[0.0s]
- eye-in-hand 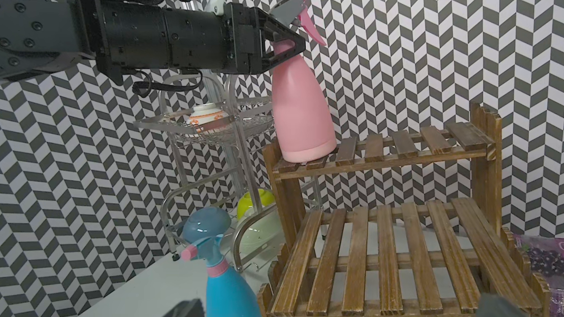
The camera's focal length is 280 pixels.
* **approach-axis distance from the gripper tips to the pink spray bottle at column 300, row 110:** 29.0 cm
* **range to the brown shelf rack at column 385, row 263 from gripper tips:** 28.4 cm
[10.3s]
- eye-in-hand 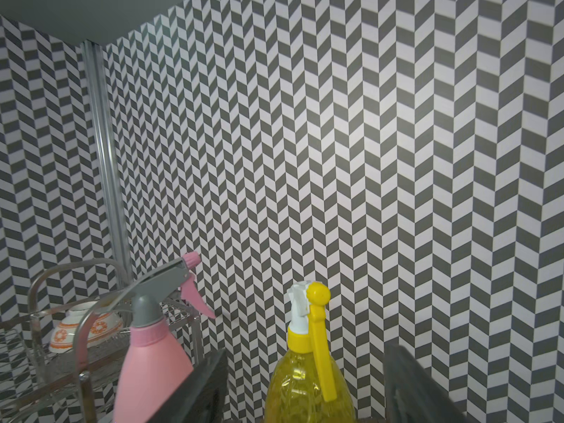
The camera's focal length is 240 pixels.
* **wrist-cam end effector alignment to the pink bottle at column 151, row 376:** Left 12.6 cm, down 12.7 cm
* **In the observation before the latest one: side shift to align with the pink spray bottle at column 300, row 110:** Left 2.8 cm
